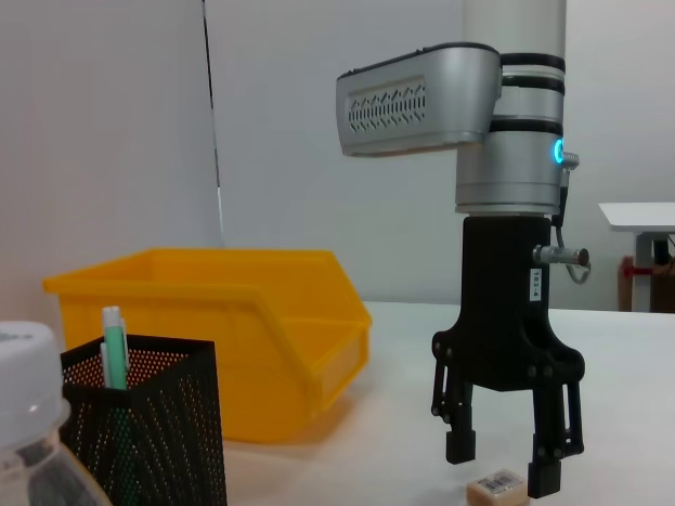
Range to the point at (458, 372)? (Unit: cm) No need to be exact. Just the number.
38
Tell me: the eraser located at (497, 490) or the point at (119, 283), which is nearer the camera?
eraser located at (497, 490)
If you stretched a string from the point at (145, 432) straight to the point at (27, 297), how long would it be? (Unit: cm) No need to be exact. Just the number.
35
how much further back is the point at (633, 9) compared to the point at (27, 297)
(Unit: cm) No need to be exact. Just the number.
161
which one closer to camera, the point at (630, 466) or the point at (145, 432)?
point at (145, 432)
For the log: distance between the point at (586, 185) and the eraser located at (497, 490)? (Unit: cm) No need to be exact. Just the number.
214
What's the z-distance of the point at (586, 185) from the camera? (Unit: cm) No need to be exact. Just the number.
233
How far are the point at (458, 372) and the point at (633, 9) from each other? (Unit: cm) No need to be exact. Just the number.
222
